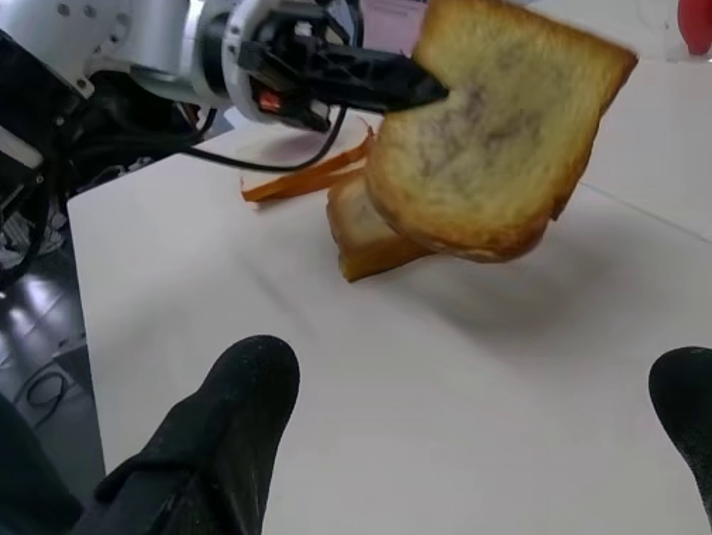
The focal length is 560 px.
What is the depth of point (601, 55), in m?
0.275
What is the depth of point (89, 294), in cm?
48.6
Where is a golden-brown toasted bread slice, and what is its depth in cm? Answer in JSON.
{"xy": [473, 171], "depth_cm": 29.6}
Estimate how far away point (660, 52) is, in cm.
60.1
